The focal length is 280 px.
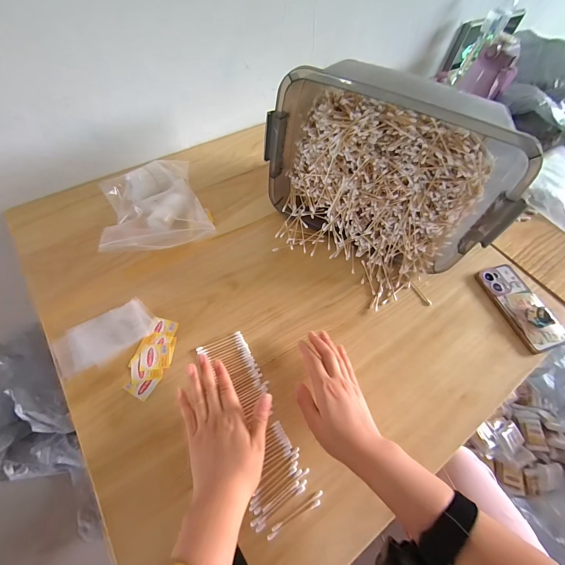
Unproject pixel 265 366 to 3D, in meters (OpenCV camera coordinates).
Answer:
(-0.026, 0.129, 0.429)

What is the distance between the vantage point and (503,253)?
58.1 centimetres

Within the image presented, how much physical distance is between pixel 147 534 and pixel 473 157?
68.6 centimetres

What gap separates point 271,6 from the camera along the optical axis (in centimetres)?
57.7

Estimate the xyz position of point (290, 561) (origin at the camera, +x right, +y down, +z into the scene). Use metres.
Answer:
(0.009, 0.323, 0.325)

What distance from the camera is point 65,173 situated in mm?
571

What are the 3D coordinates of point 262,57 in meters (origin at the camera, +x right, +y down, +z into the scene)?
(-0.044, -0.507, 0.631)

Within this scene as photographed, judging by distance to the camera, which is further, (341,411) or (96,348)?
(96,348)

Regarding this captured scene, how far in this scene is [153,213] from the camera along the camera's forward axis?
1.650 ft

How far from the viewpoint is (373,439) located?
313 mm

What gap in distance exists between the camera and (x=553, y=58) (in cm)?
76.5

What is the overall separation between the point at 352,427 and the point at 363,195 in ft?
1.24

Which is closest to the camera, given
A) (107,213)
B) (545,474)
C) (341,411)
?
(341,411)

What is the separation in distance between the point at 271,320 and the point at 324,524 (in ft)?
0.89

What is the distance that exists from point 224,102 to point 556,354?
109.5cm

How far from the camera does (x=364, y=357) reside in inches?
17.32

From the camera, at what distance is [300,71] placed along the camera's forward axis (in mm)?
398

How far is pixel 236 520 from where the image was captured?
0.28 metres

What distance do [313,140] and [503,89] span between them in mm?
675

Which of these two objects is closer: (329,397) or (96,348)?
(329,397)

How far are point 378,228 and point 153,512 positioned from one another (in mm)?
546

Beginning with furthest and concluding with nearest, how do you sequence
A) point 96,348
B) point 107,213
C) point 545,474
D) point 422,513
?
1. point 545,474
2. point 107,213
3. point 96,348
4. point 422,513

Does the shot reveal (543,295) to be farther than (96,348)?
Yes
